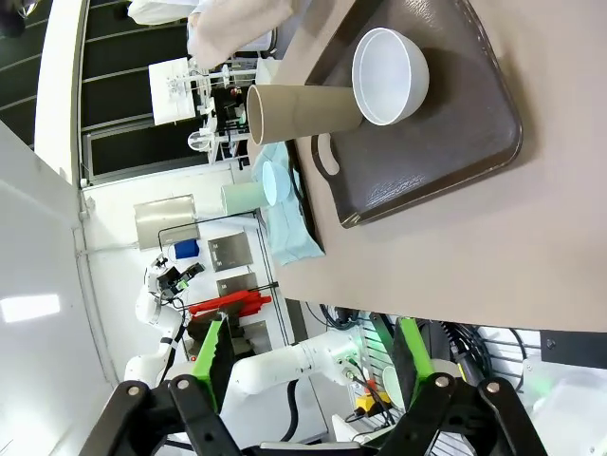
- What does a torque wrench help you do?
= It helps you tighten a bolt to a set torque.
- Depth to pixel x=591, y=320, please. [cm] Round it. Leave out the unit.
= 22
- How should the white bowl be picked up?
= Gently, by its rim
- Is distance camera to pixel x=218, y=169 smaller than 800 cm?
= yes
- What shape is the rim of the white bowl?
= The rim is round.
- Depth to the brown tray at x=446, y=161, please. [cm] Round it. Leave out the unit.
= 37
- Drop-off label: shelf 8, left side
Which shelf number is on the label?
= Shelf 8
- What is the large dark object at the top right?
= A brown tray
